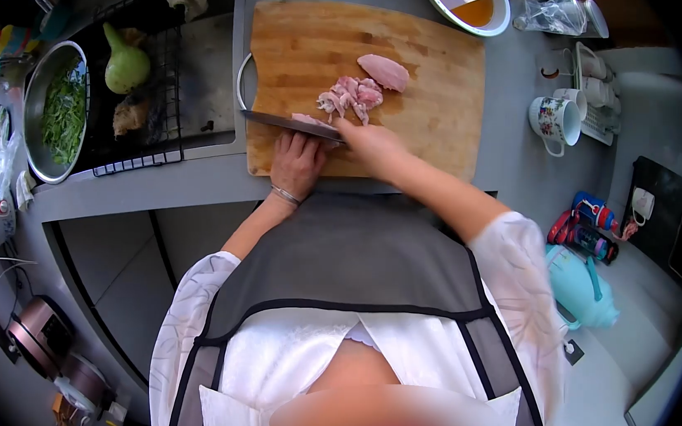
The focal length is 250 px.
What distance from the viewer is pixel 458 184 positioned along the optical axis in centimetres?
30.2

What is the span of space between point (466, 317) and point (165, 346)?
0.271 metres

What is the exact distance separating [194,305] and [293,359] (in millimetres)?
139

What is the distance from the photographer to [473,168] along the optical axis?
0.476 m

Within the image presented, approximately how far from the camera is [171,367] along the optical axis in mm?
155

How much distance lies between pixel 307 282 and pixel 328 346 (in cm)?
5.7

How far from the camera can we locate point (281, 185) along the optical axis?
1.289ft

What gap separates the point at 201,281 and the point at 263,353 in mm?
141

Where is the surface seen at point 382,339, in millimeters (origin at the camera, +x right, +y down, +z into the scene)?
(30, 90, 163)

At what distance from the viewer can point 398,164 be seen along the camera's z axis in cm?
31.5

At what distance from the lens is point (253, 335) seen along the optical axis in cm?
16.4

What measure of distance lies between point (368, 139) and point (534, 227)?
0.248m

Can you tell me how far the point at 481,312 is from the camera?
0.176 metres

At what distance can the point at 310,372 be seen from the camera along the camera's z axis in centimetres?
14.3

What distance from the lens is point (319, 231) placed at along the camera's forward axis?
25.3 centimetres

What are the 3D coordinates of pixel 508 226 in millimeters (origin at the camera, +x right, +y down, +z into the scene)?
(187, 14, 238)

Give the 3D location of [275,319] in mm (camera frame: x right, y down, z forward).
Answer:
(-49, 81, 175)
